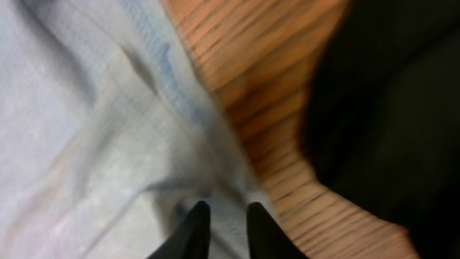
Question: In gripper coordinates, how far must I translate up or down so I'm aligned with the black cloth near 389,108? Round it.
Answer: Up by 4 centimetres

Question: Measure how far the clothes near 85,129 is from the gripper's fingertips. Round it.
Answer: 8 centimetres

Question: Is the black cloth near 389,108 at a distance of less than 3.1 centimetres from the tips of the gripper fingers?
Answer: No

